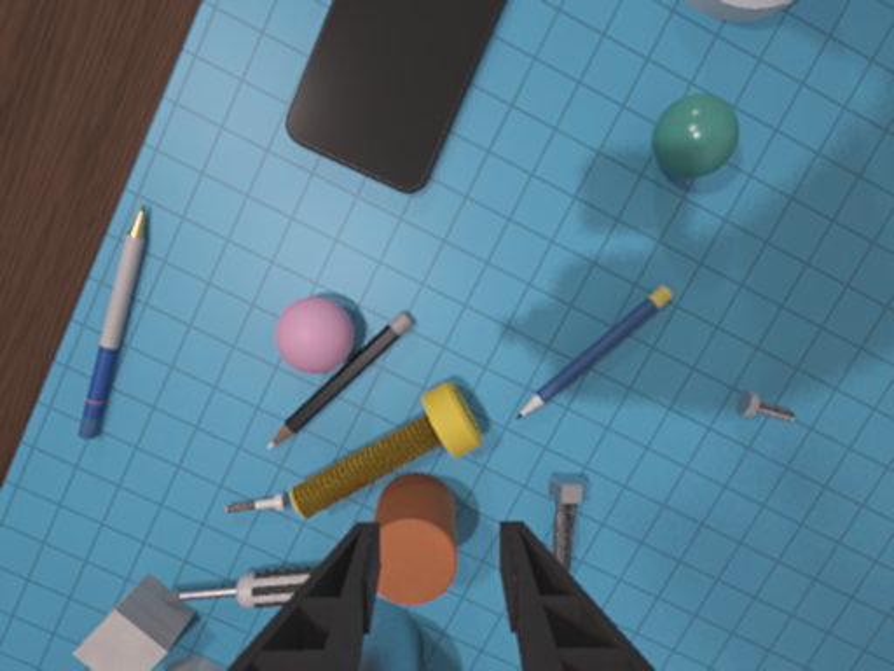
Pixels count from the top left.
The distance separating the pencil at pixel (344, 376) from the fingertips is 223 mm.
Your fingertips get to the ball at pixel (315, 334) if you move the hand 60 mm left, 7 mm up and 186 mm forward.
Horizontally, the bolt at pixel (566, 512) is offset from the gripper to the right.
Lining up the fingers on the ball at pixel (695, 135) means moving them 118 mm right and 100 mm up.
